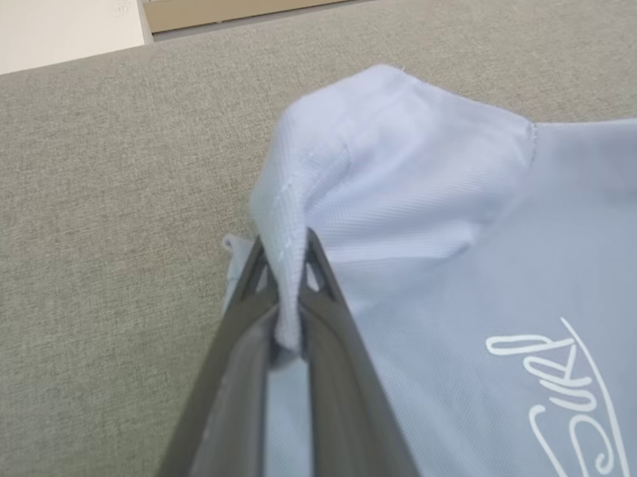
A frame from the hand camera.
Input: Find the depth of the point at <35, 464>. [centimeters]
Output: Roughly 13.3 cm from the viewpoint.
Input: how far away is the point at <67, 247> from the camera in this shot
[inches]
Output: The depth is 6.5 in.
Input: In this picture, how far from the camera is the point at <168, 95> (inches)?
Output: The depth is 8.4 in.
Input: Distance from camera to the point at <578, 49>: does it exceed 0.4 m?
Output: no
